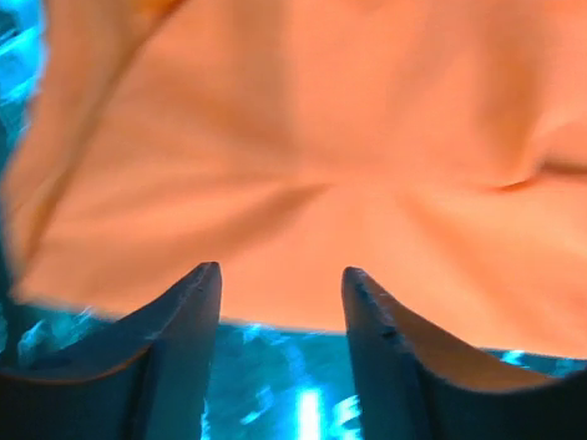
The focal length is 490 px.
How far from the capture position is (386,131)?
221 millimetres

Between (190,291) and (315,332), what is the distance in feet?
0.498

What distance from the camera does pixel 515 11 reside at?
0.208m

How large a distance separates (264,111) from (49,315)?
0.146 meters

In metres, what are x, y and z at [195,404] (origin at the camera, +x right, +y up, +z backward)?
(-0.023, -0.044, -0.115)

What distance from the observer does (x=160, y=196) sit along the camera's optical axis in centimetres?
21.6

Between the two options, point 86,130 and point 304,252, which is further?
point 304,252

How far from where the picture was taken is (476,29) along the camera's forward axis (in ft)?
0.687

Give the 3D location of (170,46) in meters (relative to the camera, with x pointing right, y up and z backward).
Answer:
(-0.050, 0.070, -0.195)

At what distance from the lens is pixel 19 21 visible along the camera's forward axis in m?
0.188

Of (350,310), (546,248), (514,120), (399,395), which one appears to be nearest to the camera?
(399,395)

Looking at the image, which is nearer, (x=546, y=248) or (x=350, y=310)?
(x=350, y=310)

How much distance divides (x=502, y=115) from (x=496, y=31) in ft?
0.122

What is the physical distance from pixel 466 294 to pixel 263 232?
11.4 centimetres

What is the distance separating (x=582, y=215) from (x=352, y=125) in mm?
131

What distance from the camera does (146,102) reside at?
0.661 feet

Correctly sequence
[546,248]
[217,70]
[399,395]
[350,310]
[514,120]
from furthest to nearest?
[546,248]
[514,120]
[217,70]
[350,310]
[399,395]

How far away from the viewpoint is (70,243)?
22.0 cm

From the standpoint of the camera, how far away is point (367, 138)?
220mm

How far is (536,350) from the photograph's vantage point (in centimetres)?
27.9

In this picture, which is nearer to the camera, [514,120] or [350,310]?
[350,310]

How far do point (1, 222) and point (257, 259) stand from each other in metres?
0.118

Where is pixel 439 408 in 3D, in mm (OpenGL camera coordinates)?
(19, -24, -62)
